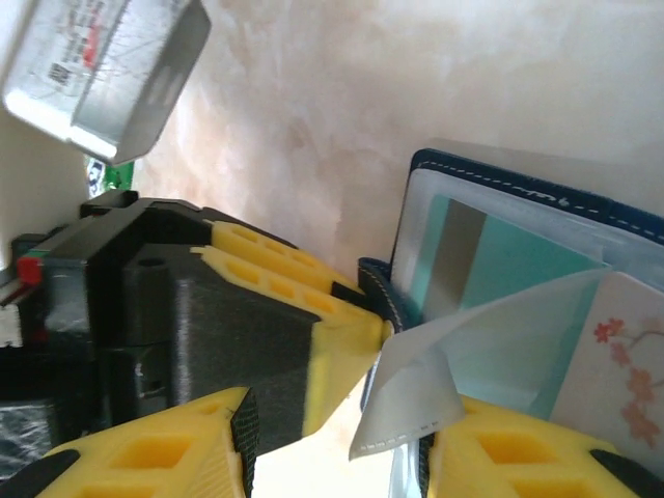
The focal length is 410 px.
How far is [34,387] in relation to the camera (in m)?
0.08

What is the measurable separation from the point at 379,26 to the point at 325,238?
7.9 centimetres

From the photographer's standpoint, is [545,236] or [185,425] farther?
[545,236]

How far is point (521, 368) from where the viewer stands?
0.331 ft

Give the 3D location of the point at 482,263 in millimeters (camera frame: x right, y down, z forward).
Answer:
(41, 3, 110)

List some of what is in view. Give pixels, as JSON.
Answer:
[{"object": "clear sleeve", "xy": [416, 394]}]

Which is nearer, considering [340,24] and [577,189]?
[577,189]

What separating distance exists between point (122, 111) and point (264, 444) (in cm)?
9.1

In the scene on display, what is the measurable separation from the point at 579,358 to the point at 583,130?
5.2 cm

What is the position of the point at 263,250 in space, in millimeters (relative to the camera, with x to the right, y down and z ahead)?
(-23, -1, 139)

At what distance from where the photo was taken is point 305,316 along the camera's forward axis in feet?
0.33

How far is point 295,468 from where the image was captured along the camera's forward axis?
0.21m

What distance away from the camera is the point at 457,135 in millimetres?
118

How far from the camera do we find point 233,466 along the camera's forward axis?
3.00 inches

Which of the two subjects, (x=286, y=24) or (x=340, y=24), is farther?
(x=286, y=24)

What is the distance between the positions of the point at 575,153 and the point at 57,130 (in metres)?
0.12

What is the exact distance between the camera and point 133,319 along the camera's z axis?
95 mm

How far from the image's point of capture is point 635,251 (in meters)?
0.08
